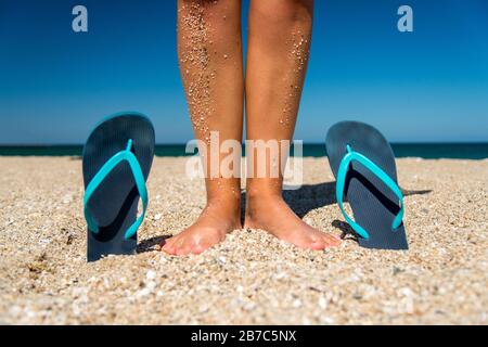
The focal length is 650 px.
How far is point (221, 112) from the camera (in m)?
0.89
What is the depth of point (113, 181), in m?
0.94
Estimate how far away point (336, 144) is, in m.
1.01
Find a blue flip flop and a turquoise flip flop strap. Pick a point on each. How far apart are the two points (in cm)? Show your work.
Blue flip flop: pixel (116, 182), depth ≈ 93.6 cm
Turquoise flip flop strap: pixel (104, 174), depth ≈ 89.6 cm
Gap in the image plane ≈ 1.5 cm
Depth gap = 93.6 − 89.6 = 4.0 cm
Distance = √(gap in the image plane² + depth gap²) = √(1.5² + 4.0²) = 4.3 cm
